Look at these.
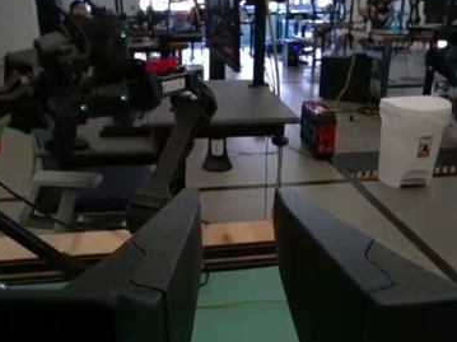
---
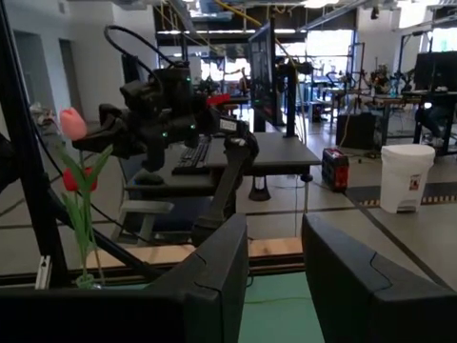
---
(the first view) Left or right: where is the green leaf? left
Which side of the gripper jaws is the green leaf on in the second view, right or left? left
